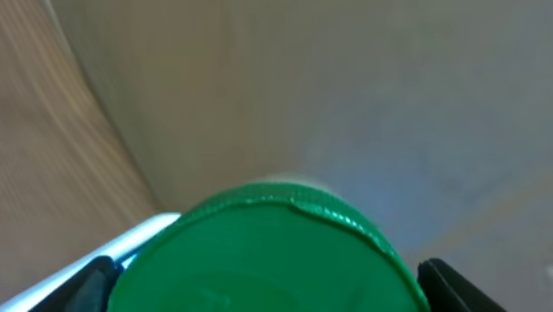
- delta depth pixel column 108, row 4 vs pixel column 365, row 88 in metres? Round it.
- 0.15 m.
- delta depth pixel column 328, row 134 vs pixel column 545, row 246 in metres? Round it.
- 0.06 m.
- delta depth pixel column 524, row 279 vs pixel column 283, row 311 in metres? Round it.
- 0.13 m.
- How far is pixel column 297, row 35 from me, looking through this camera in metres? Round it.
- 0.26 m.
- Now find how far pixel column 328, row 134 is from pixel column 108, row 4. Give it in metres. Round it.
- 0.26 m.
